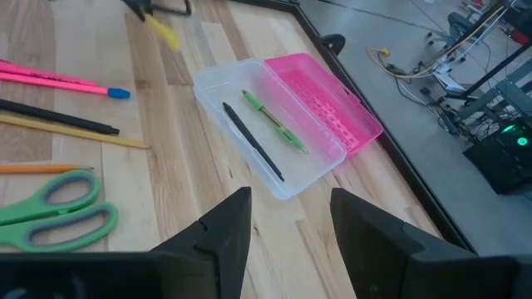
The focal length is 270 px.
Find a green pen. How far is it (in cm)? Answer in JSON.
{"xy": [287, 134], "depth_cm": 39.6}
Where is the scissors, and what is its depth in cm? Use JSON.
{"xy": [21, 223], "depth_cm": 22.1}
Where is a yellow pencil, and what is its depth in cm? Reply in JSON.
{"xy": [15, 120], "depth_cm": 27.2}
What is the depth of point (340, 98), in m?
0.51
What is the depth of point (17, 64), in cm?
31.2
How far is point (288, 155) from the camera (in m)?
0.39
